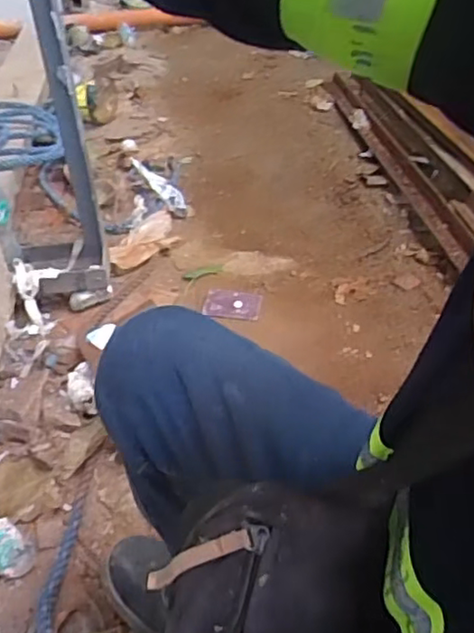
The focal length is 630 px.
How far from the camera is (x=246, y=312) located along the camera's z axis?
4.503 feet

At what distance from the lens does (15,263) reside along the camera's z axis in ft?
4.46

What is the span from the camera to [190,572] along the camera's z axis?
369 mm

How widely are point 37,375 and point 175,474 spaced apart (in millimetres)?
711

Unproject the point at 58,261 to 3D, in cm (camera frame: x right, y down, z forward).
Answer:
(-42.0, -13.0, 146.7)

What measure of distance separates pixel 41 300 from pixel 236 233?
1.744ft

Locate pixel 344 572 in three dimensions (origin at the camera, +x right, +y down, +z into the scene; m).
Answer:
(0.058, 0.137, 0.341)

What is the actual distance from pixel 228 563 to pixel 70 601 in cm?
56.9

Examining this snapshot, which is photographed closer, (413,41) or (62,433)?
(413,41)

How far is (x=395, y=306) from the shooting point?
136.3cm

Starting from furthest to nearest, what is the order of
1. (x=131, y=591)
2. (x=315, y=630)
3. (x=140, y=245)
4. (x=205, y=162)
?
(x=205, y=162), (x=140, y=245), (x=131, y=591), (x=315, y=630)

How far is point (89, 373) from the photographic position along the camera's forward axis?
1.19m

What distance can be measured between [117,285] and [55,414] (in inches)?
17.11

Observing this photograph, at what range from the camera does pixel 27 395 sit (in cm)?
113.3

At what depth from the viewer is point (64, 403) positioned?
1.16 metres

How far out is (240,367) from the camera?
541mm

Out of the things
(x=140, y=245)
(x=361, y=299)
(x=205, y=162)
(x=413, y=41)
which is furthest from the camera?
(x=205, y=162)

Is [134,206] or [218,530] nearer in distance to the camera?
[218,530]

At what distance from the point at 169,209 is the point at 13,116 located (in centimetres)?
79.0

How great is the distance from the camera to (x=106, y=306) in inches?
55.66

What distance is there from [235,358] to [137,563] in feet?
1.36

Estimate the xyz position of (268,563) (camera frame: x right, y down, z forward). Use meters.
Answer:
(0.018, 0.138, 0.353)

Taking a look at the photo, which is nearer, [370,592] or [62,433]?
[370,592]
